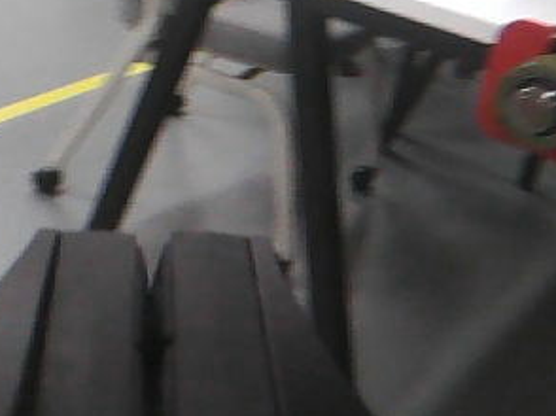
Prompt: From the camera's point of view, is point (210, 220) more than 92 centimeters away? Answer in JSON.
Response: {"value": true}

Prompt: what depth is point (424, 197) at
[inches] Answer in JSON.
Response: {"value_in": 85.1}

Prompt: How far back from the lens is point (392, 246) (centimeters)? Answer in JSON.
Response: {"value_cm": 194.9}

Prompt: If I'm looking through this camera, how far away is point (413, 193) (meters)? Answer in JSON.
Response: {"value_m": 2.173}

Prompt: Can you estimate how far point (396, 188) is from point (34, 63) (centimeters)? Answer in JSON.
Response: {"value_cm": 100.5}

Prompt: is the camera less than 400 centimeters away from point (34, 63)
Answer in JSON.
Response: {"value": true}

